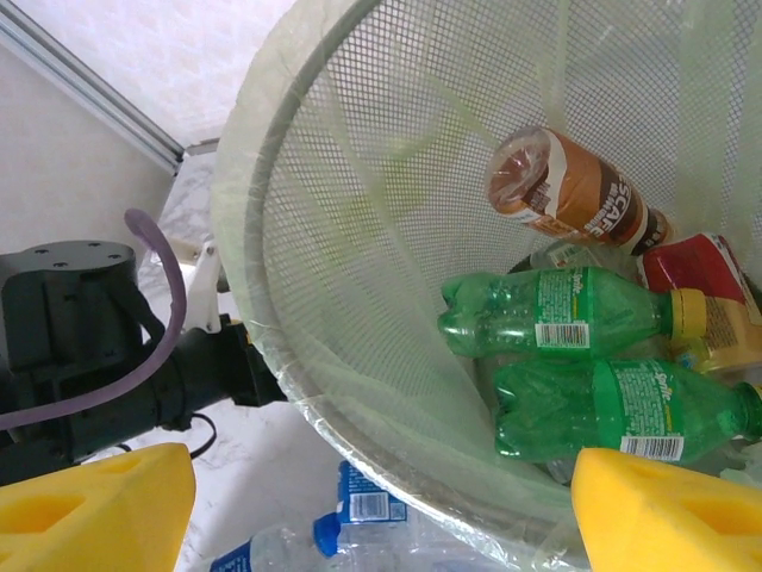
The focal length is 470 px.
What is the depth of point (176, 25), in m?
0.58
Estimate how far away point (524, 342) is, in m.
0.29
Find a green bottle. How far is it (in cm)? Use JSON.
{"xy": [567, 312], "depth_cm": 27.7}
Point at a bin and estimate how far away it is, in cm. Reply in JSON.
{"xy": [376, 107], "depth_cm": 24.5}
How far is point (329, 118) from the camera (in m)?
0.23
